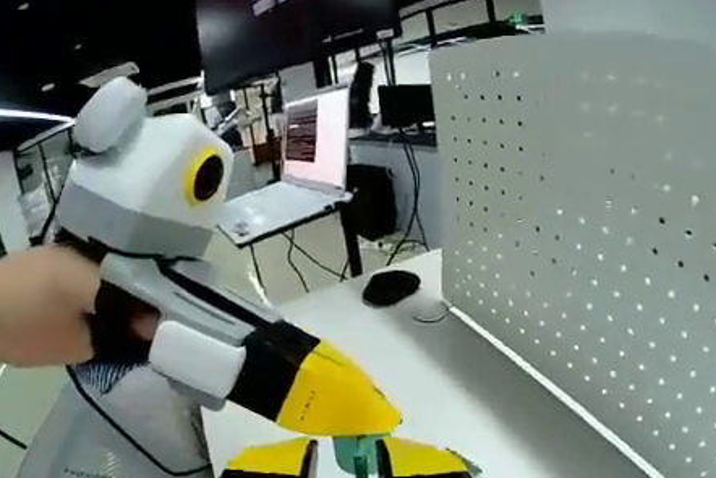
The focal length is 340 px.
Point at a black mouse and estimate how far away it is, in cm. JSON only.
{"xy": [387, 289], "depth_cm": 56.4}
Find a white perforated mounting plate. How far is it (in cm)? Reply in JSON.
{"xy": [588, 273], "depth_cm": 25.6}
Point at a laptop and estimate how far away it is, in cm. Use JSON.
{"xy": [315, 143], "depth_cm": 76.3}
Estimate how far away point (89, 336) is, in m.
0.125
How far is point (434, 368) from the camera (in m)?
0.408
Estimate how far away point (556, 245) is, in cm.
28.6
